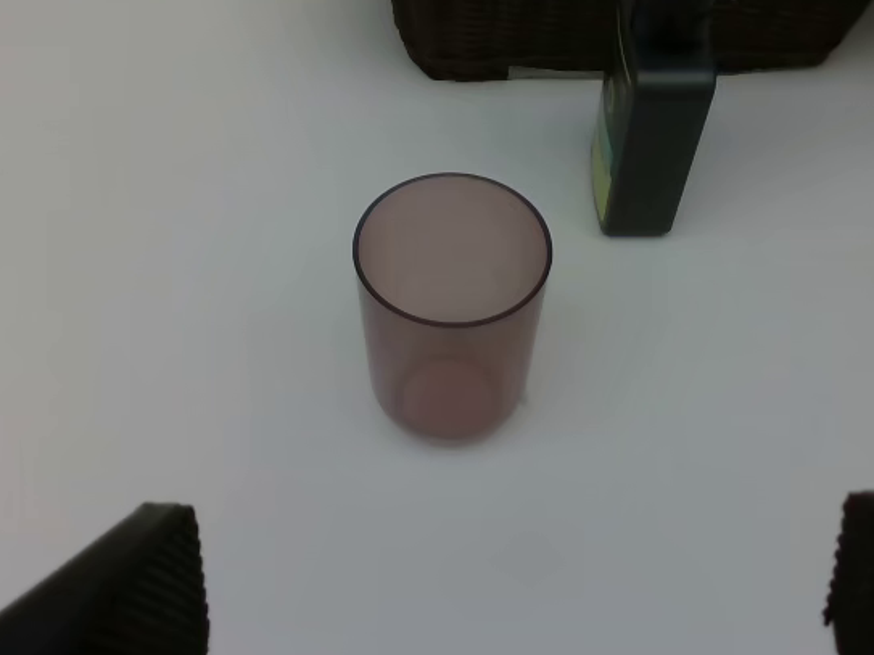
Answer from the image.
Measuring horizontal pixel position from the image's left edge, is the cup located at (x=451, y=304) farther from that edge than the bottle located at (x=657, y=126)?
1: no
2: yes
1: no
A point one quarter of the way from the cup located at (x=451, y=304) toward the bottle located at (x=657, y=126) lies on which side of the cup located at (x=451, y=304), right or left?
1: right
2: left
1: right
